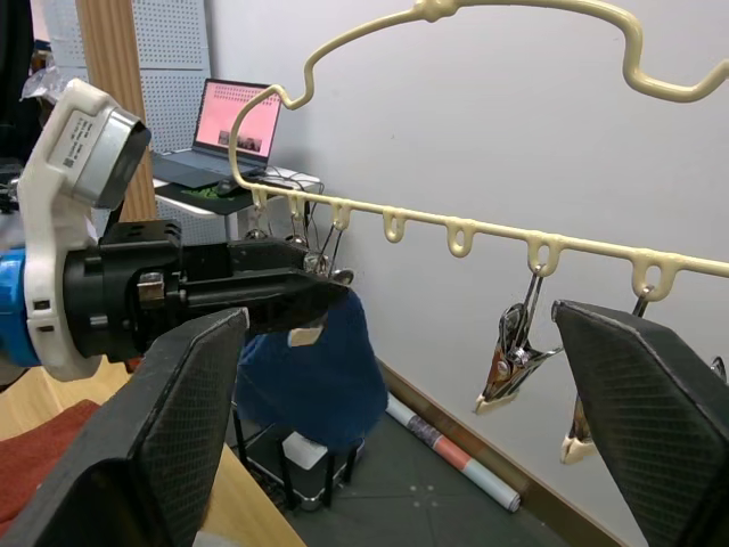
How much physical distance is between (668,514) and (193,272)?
0.573ft

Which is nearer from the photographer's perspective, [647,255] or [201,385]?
[201,385]

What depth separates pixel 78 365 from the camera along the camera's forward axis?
176mm

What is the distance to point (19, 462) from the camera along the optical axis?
1.141 ft

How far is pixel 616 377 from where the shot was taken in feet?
0.27

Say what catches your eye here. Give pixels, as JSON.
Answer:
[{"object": "laptop", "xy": [256, 122]}, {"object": "blue sock", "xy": [313, 369]}]

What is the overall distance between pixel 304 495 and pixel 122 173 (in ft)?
3.26

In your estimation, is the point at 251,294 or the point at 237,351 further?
the point at 251,294

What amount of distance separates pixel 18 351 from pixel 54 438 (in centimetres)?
26.6

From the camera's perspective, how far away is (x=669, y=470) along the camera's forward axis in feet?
0.22

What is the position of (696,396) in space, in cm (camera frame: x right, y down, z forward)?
(4.8, 1.8, 6.3)

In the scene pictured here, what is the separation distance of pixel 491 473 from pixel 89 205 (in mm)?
1156

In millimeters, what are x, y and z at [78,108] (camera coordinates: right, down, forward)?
(-103, -58, 157)

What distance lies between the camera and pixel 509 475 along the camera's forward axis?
108.0cm

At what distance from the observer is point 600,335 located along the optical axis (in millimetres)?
88

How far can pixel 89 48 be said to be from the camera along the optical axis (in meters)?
0.42

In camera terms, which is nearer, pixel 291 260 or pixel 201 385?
pixel 201 385

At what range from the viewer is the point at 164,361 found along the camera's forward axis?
0.07m
